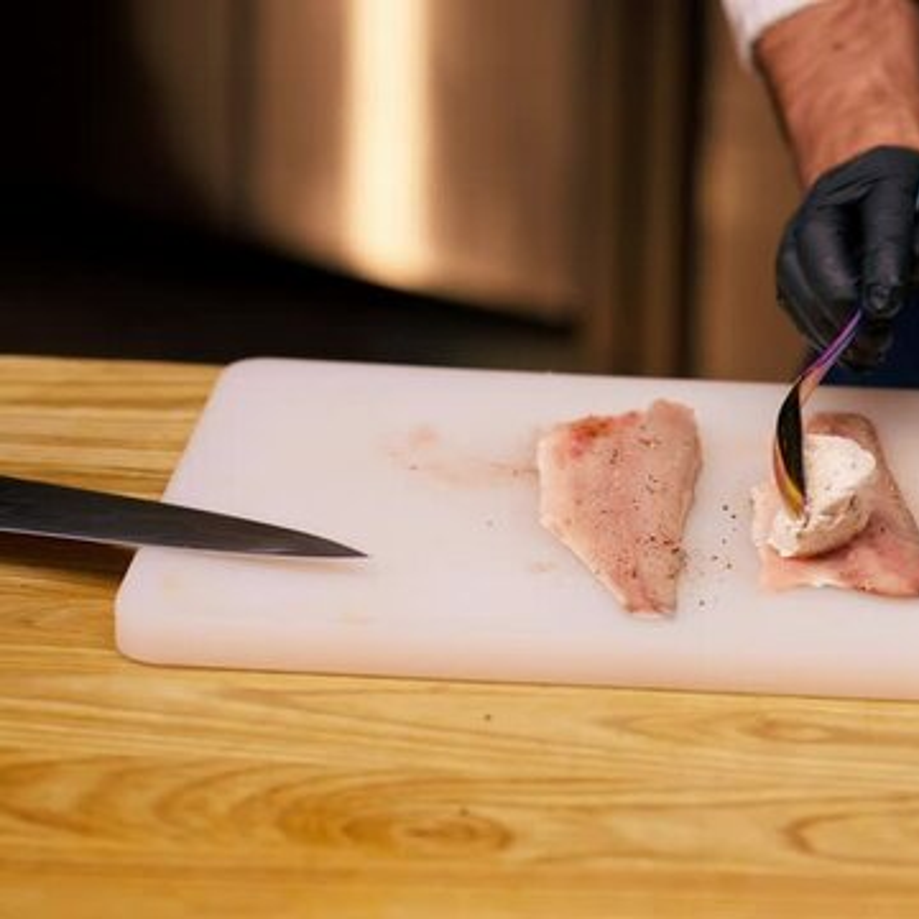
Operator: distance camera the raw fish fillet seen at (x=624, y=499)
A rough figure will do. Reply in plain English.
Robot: The raw fish fillet seen at (x=624, y=499) is at a depth of 1.5 metres.
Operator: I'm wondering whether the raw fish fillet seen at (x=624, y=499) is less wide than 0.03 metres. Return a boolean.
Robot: False
